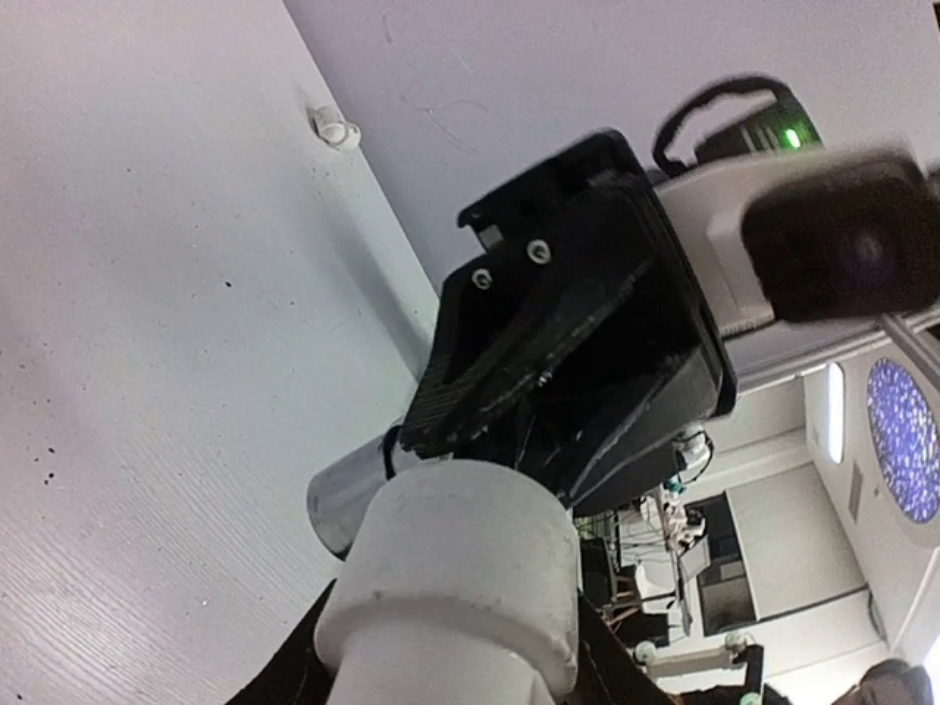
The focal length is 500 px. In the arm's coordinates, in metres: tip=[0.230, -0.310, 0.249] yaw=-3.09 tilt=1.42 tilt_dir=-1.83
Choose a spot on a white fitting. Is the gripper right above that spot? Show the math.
White fitting: at (451, 608)
Going straight down, the gripper lands at: (43, 597)
Offset right in the image ≈ -0.027 m (as if seen from straight overhead; perspective puts the point's pixel right of the landing spot)
Offset up in the image ≈ -0.011 m
Image right, in the arm's axes = (cos(yaw), sin(yaw)) = (cos(-3.09), sin(-3.09)) = (-0.999, -0.052)
Image up, in the arm's axes = (-sin(yaw), cos(yaw)) = (0.052, -0.999)
Move = offset right * image right + offset up * image up = -0.027 * (-0.999, -0.052) + (-0.011) * (0.052, -0.999) = (0.026, 0.012) m
Target = tip + move = (0.230, -0.310) + (0.026, 0.012) = (0.256, -0.298) m
Distance to move = sqrt(0.026^2 + 0.012^2) = 0.029 m
Lined up (within 0.02 m)? 0.029 >= 0.02, so no
